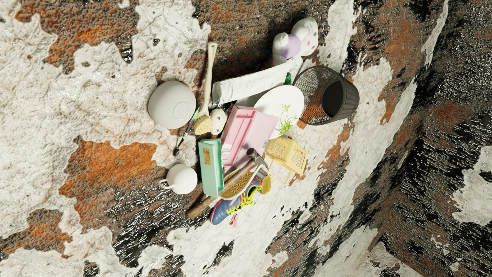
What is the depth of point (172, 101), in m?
0.93
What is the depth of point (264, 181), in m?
1.40
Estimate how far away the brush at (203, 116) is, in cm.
101.5
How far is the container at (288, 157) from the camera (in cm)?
140.5
